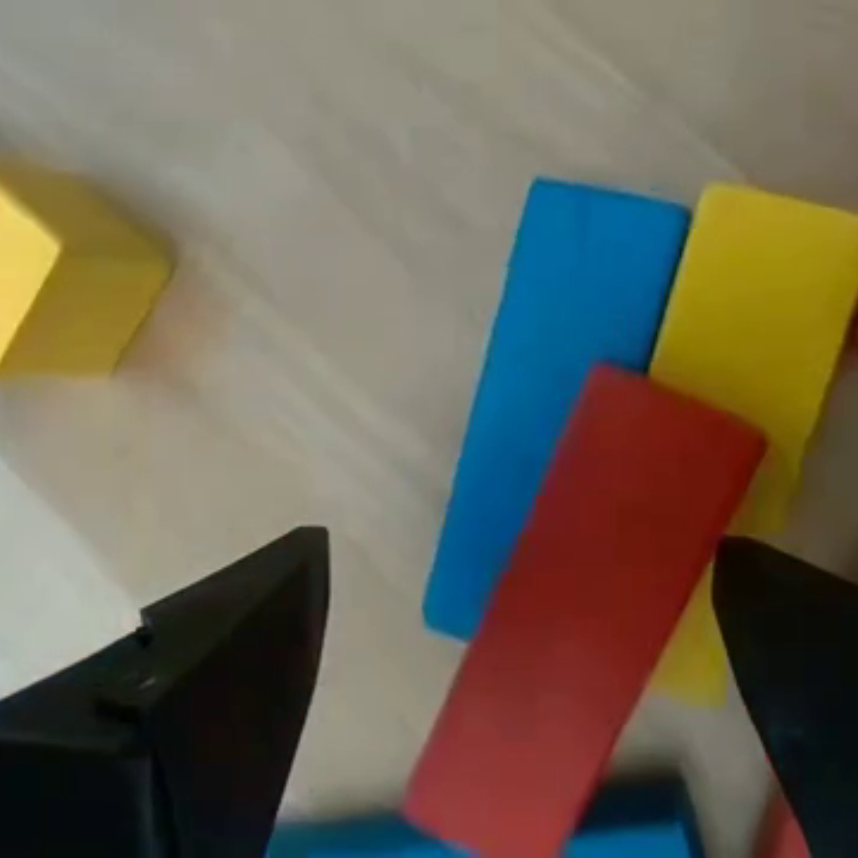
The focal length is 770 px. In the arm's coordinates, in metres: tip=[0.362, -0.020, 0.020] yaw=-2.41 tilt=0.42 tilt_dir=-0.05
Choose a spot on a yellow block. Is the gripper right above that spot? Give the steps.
Yellow block: at (22, 272)
Going straight down, the gripper lands at: (541, 566)
Error right in the image ≈ -0.087 m
Error up in the image ≈ 0.046 m
Image right, in the arm's axes = (cos(yaw), sin(yaw)) = (cos(-2.41), sin(-2.41)) = (-0.744, -0.668)
Image up, in the arm's axes = (-sin(yaw), cos(yaw)) = (0.668, -0.744)
Move = error right * image right + error up * image up = -0.087 * (-0.744, -0.668) + 0.046 * (0.668, -0.744) = (0.095, 0.024) m
New position = tip + move = (0.362, -0.020) + (0.095, 0.024) = (0.457, 0.004) m
Distance to move = sqrt(0.095^2 + 0.024^2) = 0.098 m
Lined up (within 0.02 m)? 0.098 >= 0.02, so no
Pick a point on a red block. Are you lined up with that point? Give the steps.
Red block: at (654, 468)
Going straight down, the gripper lands at: (541, 566)
Error right in the image ≈ 0.016 m
Error up in the image ≈ 0.015 m
Image right, in the arm's axes = (cos(yaw), sin(yaw)) = (cos(-2.41), sin(-2.41)) = (-0.744, -0.668)
Image up, in the arm's axes = (-sin(yaw), cos(yaw)) = (0.668, -0.744)
Move = error right * image right + error up * image up = 0.016 * (-0.744, -0.668) + 0.015 * (0.668, -0.744) = (-0.002, -0.022) m
New position = tip + move = (0.362, -0.020) + (-0.002, -0.022) = (0.360, -0.042) m
Distance to move = sqrt((-0.002)^2 + (-0.022)^2) = 0.022 m
Lined up (within 0.02 m)? 0.022 >= 0.02, so no
